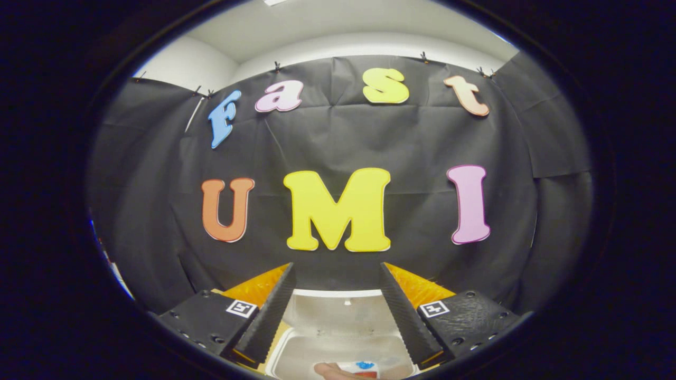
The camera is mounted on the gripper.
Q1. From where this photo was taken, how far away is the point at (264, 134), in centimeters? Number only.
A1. 58.8

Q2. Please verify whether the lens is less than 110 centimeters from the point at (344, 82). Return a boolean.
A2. True

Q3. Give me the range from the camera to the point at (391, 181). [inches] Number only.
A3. 20.2

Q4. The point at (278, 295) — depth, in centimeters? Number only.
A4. 9.4

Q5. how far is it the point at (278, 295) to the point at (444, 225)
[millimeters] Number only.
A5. 530

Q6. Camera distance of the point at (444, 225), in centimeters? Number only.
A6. 46.1

